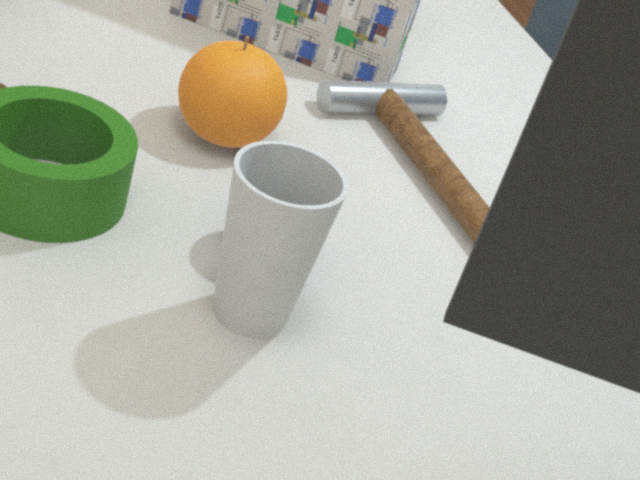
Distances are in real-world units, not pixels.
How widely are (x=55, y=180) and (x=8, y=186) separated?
0.029 metres

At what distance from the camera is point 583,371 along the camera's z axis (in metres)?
0.545

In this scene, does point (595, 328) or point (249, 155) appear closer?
point (595, 328)

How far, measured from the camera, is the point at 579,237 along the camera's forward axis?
0.509m

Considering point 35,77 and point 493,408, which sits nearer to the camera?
point 493,408

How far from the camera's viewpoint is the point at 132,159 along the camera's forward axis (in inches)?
28.89

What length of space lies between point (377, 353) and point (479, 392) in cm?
6.7

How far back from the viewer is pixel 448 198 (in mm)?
866

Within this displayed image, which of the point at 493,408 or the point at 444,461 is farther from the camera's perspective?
the point at 493,408

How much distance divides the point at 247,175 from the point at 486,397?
0.654ft

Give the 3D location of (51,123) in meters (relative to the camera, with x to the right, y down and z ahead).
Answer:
(-0.178, -0.077, 0.777)

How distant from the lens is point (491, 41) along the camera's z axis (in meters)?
1.161

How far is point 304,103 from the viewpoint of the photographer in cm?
95.5

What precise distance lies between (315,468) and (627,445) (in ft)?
0.683

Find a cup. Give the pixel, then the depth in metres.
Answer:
[273,233], 0.648 metres

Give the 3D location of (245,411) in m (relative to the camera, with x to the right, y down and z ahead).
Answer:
(-0.041, 0.095, 0.650)

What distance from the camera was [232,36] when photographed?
1.015 metres

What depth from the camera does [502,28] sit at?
119.6 cm
